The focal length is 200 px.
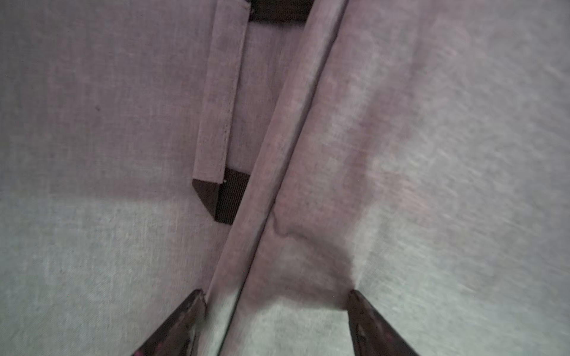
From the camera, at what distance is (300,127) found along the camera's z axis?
85 millimetres

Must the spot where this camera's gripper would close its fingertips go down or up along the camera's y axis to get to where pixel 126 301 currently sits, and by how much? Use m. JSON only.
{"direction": "down", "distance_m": 0.021}

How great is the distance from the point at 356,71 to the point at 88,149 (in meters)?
0.140

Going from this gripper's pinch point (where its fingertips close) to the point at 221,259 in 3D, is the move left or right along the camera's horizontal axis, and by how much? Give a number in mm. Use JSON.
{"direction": "left", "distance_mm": 29}

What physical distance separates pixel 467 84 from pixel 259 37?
95 millimetres

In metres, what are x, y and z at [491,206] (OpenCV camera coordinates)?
(0.087, 0.010, 0.082)

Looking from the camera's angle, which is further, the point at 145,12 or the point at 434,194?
the point at 145,12

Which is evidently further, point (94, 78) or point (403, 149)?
point (94, 78)

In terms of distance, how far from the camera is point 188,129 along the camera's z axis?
11.4 centimetres

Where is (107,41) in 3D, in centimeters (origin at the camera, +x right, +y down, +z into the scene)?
(-9.0, -6.8, 10.3)

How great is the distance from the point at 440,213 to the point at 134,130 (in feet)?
0.511

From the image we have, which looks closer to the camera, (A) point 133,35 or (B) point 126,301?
(A) point 133,35

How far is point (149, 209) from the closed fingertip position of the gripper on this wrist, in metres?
0.088

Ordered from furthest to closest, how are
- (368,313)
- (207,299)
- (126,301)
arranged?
(126,301) > (207,299) > (368,313)

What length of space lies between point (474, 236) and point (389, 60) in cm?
7.7

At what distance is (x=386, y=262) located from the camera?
8.8 centimetres

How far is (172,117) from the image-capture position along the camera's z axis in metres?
0.112

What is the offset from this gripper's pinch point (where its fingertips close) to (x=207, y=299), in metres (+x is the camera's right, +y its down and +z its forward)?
(-0.035, 0.003, 0.000)

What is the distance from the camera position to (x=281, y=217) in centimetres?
8.8

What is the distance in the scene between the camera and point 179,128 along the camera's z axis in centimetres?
11.4

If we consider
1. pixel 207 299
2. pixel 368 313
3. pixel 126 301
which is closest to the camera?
pixel 368 313

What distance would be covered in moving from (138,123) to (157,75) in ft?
0.088

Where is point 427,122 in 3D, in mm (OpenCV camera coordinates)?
(57, -21, 77)

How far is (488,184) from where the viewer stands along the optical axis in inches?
3.18

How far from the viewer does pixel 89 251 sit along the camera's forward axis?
117mm

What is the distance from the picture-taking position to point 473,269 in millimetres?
86

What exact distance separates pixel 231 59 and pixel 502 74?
0.117 metres
